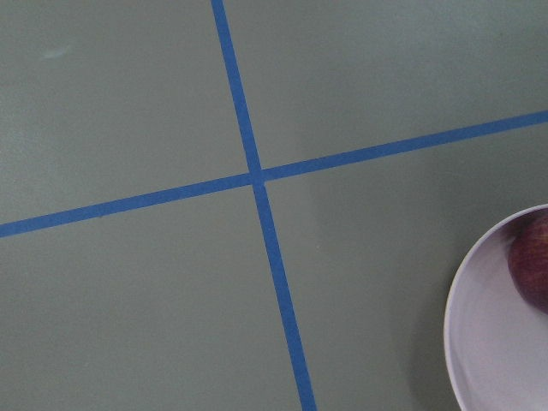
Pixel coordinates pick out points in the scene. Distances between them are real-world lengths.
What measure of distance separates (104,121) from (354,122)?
20.3 cm

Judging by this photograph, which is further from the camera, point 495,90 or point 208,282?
point 495,90

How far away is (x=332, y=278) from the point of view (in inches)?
11.81

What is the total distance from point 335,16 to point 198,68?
0.419 ft

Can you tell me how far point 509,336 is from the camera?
288 mm

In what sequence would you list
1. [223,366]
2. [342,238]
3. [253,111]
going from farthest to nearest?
[253,111] > [342,238] > [223,366]

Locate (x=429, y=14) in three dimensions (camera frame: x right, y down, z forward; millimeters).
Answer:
(137, -169, 349)

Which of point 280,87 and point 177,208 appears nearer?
point 177,208

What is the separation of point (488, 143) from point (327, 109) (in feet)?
0.442

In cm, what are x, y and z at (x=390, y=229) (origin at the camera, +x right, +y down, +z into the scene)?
(9.0, 1.8, 30.8)

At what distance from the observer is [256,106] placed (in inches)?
12.89

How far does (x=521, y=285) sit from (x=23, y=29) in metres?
0.440

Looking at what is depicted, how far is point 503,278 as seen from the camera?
0.295m

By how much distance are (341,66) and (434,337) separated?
228mm

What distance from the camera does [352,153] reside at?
321 millimetres

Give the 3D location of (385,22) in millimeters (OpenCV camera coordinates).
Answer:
(98, -161, 347)

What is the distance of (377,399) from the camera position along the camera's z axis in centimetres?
28.2

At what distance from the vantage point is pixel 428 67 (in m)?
0.338

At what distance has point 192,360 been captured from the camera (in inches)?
11.25

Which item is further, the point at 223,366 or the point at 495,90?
the point at 495,90

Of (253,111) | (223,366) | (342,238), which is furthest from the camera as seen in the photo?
(253,111)

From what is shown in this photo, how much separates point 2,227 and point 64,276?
0.207 feet

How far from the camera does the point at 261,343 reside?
0.289m
